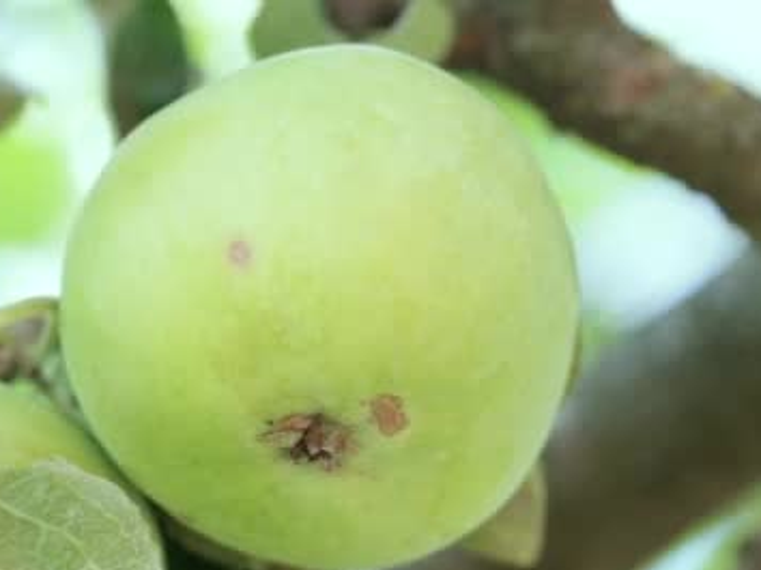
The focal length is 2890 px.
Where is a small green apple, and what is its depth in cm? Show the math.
Location: (323, 308)
Opposite edges: (306, 566), (340, 46)
Apparent size = √((340 - 306)² + (566 - 46)²) = 521 px
True size ≈ 5.8 cm
Depth = focal length × true size / apparent size = 2890 × 5.8 / 521 = 32.2 cm
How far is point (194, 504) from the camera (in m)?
0.337
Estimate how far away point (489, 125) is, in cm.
32.9
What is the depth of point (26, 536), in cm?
33.3
